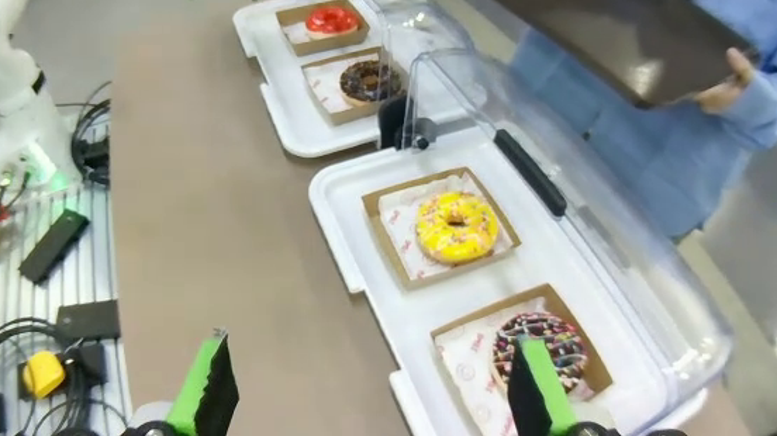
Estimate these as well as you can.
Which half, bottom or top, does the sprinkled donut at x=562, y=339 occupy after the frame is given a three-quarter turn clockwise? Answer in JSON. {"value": "top"}
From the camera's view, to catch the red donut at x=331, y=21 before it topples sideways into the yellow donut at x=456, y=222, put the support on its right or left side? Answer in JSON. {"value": "right"}
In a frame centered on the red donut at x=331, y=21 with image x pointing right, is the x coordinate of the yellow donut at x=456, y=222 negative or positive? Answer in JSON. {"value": "positive"}
